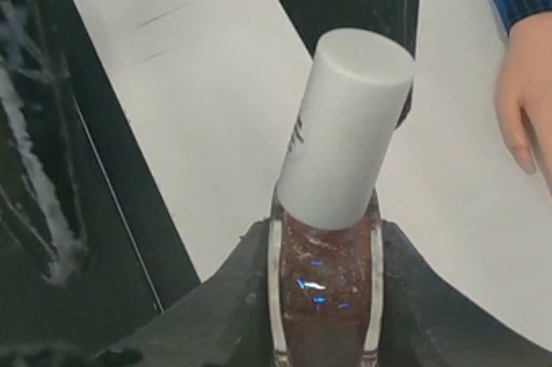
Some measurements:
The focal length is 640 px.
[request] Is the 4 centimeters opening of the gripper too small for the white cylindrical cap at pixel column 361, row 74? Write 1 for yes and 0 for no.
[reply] 0
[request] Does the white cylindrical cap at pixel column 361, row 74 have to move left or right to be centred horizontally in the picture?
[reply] left
